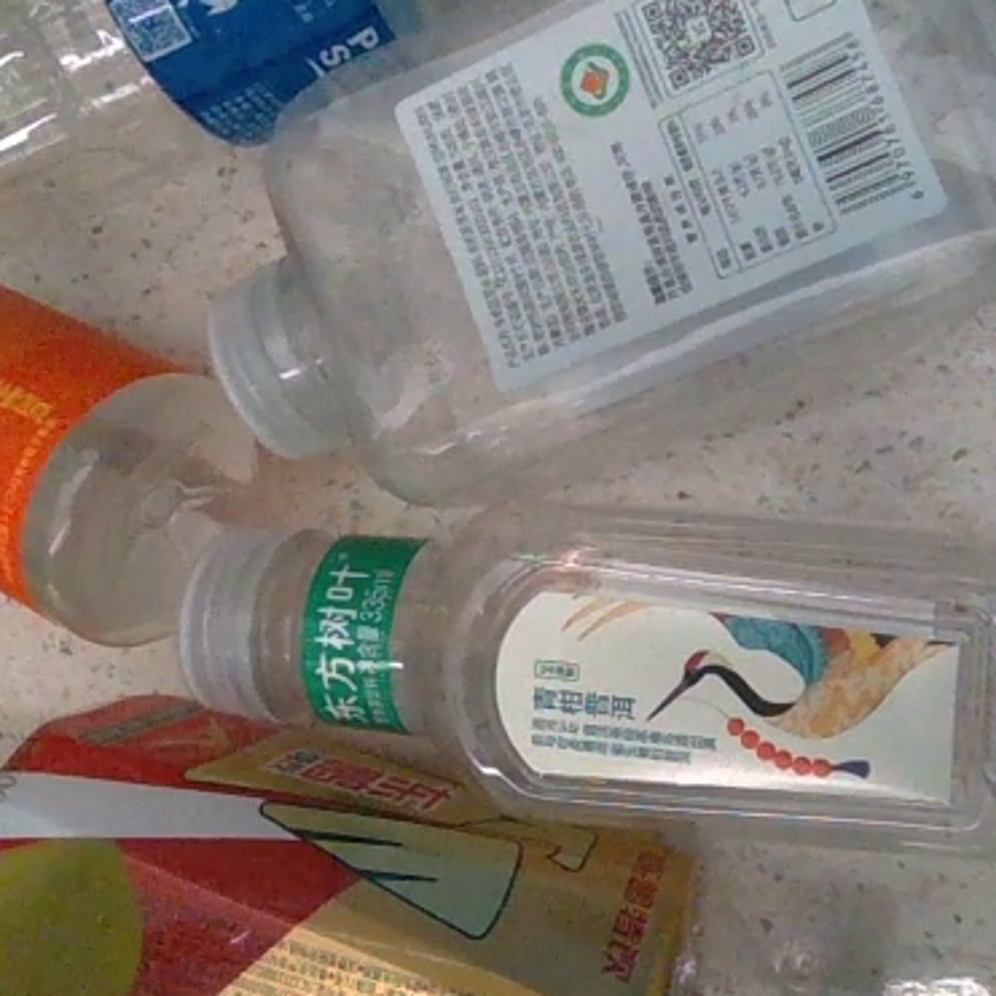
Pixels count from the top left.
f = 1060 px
**To approach the orange NFC bottle at (41, 449) from its side facing away from the gripper, should you come in from the left or right, in the camera's view?**
left

**From the camera's perspective, should a hand pushing the orange NFC bottle at (41, 449) sideways toward the gripper start on its right or left side?**
left

